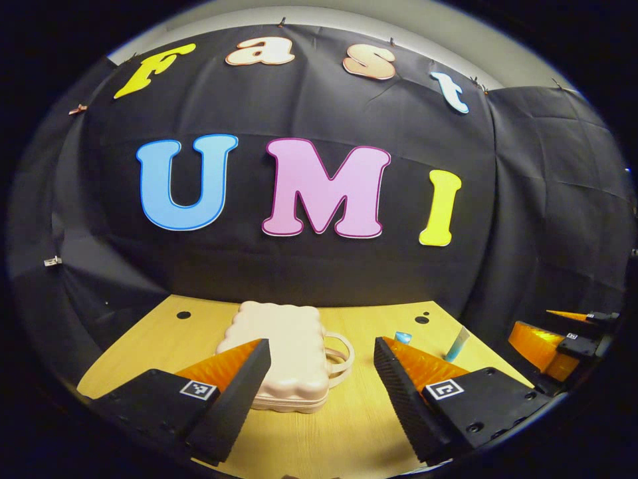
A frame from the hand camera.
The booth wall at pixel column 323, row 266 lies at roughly 0.665 metres from the camera.
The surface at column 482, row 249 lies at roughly 0.714 metres from the camera.
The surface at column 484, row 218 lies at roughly 0.672 metres from the camera.
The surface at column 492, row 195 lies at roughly 0.647 metres from the camera.
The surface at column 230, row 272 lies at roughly 0.643 metres from the camera.
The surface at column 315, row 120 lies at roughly 0.520 metres from the camera.
